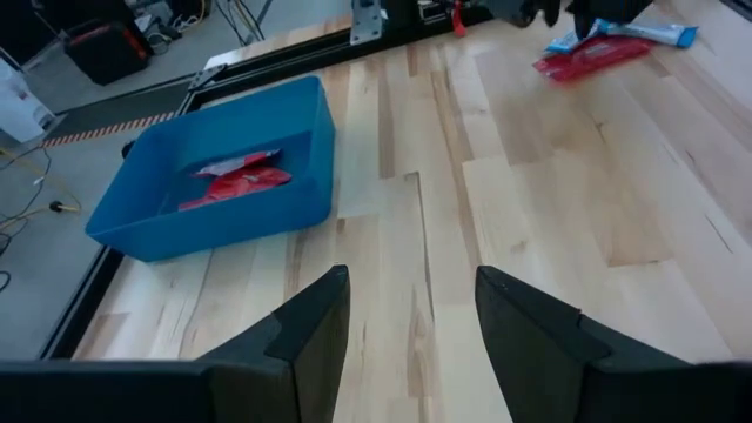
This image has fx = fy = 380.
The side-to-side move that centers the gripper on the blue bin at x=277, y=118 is 14.2 cm to the left.
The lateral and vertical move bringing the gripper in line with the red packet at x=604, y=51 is 23.8 cm to the right and 8.4 cm up.
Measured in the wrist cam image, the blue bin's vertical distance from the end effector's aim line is 0.6 cm up.
